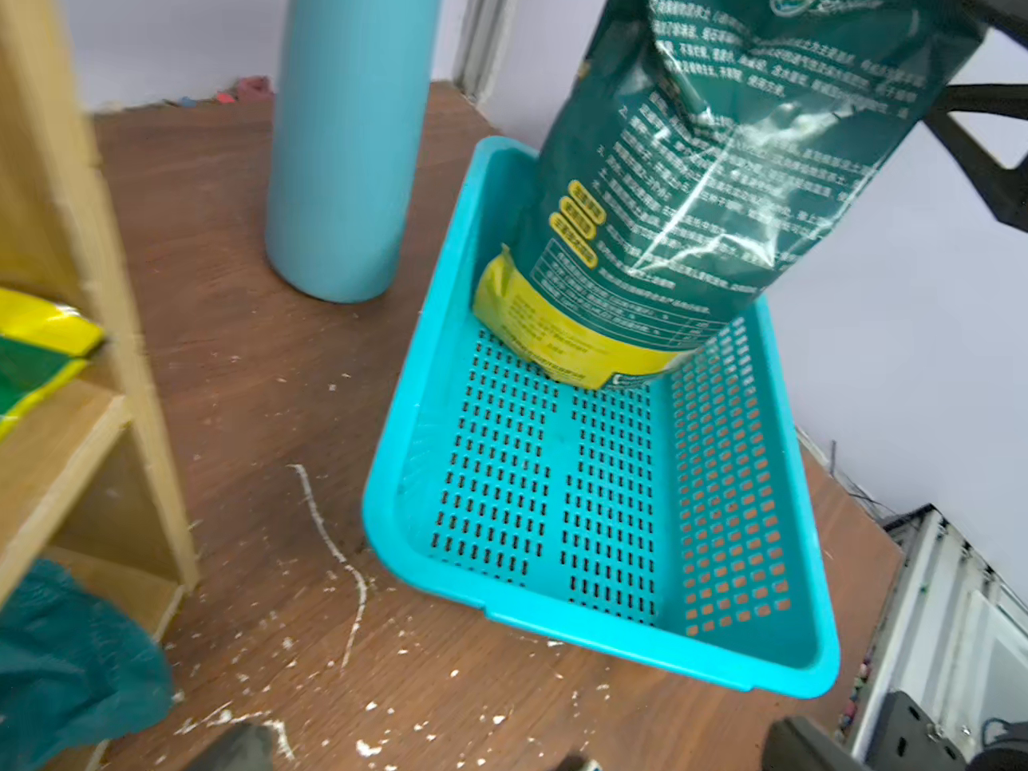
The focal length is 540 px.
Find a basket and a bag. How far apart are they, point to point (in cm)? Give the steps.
Basket: at (606, 515), depth ≈ 40.9 cm
Bag: at (755, 83), depth ≈ 28.0 cm
Difference in the image plane ≈ 23.3 cm
Depth difference = 40.9 − 28.0 = 12.9 cm
Total distance = √(difference in the image plane² + depth difference²) = √(23.3² + 12.9²) = 26.6 cm
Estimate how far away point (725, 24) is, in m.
0.27
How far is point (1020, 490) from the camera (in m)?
0.53
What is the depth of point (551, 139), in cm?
34.7
